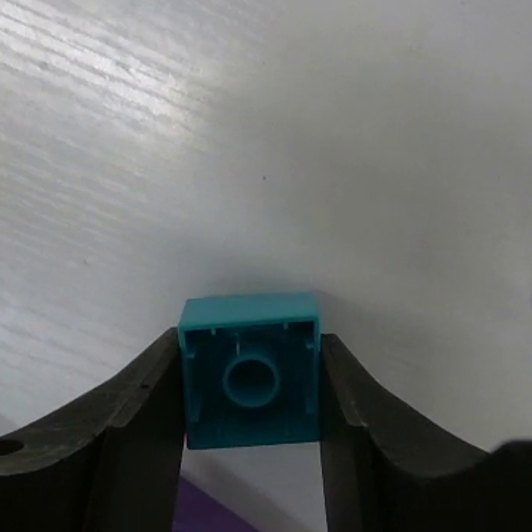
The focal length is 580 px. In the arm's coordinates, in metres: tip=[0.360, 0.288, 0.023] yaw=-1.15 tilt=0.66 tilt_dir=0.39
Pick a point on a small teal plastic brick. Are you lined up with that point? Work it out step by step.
Small teal plastic brick: pixel (249, 347)
Where the gripper would land if lowered vertically: (253, 344)
Gap right in the image: about -0.001 m
Gap up in the image: about 0.005 m
Image right, in the arm's axes = (cos(yaw), sin(yaw)) = (cos(-1.15), sin(-1.15)) = (0.408, -0.913)
Image up, in the arm's axes = (-sin(yaw), cos(yaw)) = (0.913, 0.408)
Move = gap right * image right + gap up * image up = -0.001 * (0.408, -0.913) + 0.005 * (0.913, 0.408) = (0.004, 0.003) m
Goal = tip + move = (0.360, 0.288) + (0.004, 0.003) = (0.364, 0.291) m
Length of the move = sqrt(0.004^2 + 0.003^2) = 0.005 m
Lined up (within 0.02 m)? 0.005 < 0.02, so yes
